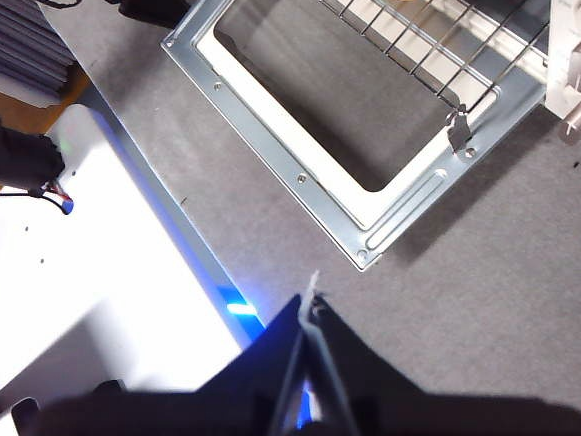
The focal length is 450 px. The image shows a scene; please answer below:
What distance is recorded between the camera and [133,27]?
0.504 meters

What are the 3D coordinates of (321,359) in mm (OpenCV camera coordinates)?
(7, 31, 99)

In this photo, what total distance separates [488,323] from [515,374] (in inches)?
1.41

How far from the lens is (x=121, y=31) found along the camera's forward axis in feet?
1.679

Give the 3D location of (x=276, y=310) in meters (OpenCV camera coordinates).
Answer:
(-0.012, 0.078, 0.381)

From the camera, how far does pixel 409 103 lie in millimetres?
350

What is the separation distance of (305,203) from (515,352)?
0.179 meters

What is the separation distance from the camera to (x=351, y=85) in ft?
1.229

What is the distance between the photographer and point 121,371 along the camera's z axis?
0.450m

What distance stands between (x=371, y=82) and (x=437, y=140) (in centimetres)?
8.8

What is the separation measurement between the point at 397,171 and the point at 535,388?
0.579ft

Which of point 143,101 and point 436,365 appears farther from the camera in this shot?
point 143,101

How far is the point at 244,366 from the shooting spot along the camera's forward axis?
8.8 cm

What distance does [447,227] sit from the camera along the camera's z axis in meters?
0.326

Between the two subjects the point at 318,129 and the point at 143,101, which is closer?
the point at 318,129

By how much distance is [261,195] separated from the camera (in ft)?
1.319

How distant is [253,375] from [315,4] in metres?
0.386

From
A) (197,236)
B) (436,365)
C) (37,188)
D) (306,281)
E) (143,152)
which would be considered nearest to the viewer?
(436,365)

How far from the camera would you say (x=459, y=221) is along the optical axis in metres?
0.323

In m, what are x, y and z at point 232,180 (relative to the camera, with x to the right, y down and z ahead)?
(-0.053, -0.035, 0.418)

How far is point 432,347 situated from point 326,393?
9.85 inches

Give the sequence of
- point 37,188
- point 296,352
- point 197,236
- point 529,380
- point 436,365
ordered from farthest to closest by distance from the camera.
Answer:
point 37,188 → point 197,236 → point 436,365 → point 529,380 → point 296,352

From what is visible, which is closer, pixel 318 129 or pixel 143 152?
pixel 318 129
